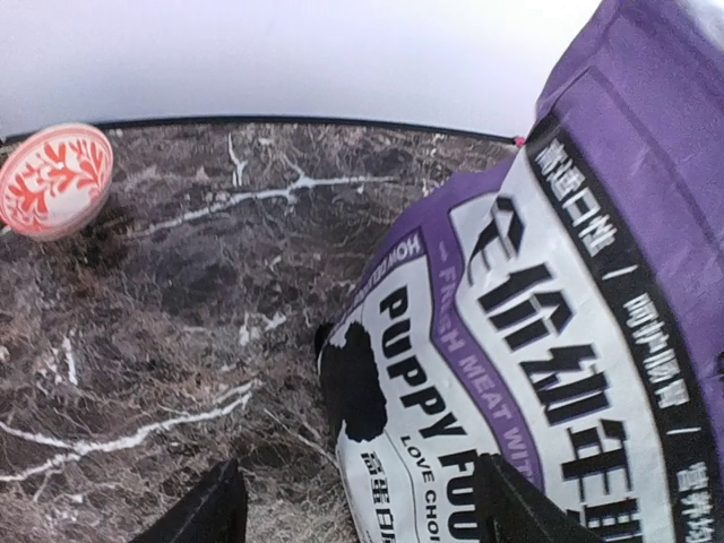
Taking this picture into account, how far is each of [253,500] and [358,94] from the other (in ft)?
1.414

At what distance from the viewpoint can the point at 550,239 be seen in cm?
10.3

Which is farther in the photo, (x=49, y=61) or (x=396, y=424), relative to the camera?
(x=49, y=61)

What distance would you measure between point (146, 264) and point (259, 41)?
244 millimetres

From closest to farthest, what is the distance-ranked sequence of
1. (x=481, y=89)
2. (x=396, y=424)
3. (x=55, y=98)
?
(x=396, y=424) < (x=55, y=98) < (x=481, y=89)

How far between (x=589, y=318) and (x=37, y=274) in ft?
1.257

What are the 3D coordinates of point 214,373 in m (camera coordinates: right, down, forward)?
(-0.106, 0.077, 0.279)

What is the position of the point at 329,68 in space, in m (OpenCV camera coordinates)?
(-0.025, -0.227, 0.390)

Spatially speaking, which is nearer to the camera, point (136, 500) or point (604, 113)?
point (604, 113)

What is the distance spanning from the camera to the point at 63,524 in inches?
7.47

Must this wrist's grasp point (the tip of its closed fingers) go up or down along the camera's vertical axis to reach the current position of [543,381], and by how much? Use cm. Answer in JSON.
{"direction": "up", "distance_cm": 1.9}

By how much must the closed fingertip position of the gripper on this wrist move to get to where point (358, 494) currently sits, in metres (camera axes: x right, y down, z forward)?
(0.001, 0.070, 0.101)

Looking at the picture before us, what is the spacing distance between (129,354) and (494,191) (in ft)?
0.914

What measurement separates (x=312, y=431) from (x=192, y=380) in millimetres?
100

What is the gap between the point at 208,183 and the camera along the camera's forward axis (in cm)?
35.1

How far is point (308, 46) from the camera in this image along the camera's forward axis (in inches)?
14.10

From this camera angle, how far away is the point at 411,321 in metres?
0.152

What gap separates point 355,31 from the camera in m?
0.352

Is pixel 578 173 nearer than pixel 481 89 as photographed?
Yes

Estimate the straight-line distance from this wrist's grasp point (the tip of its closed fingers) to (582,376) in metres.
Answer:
0.073

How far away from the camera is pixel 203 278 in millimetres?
310

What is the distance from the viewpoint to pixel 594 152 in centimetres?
9.3

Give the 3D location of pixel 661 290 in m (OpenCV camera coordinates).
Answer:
(0.084, 0.005, 0.082)

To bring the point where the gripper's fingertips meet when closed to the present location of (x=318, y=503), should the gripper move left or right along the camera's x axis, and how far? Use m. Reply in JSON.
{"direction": "left", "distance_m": 0.028}

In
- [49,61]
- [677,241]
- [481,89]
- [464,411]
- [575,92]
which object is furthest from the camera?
[481,89]

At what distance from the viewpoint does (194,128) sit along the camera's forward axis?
1.233ft

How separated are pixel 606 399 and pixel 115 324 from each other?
12.59 inches
